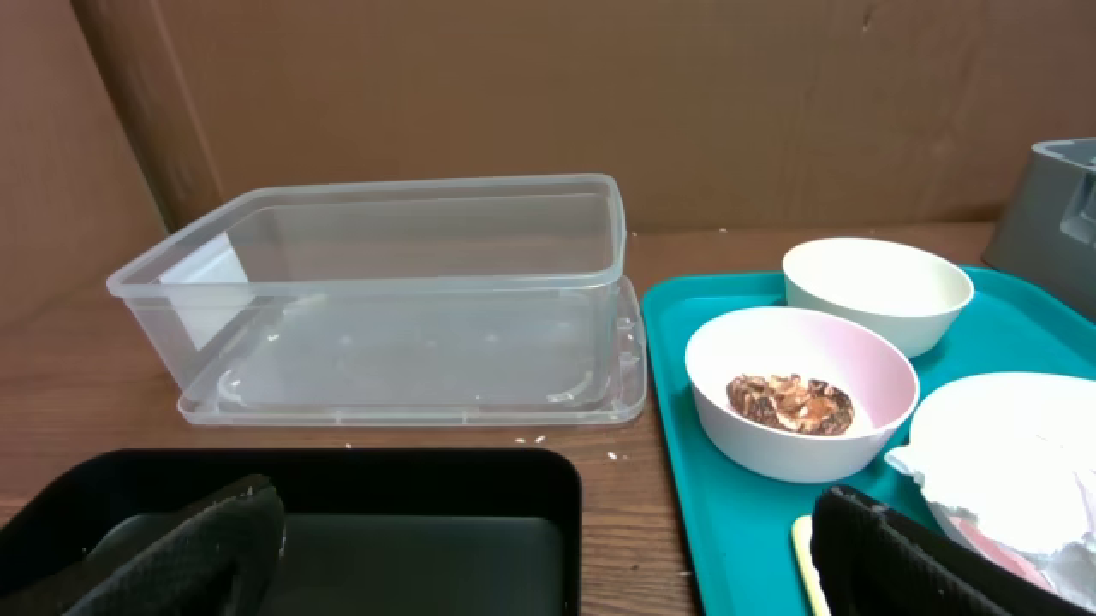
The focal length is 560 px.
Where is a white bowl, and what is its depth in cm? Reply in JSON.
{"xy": [881, 283], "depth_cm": 42.1}
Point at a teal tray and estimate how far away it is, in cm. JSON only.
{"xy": [1018, 332], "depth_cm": 39.9}
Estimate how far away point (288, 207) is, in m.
0.477
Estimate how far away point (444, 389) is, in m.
0.362
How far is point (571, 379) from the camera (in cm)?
36.3
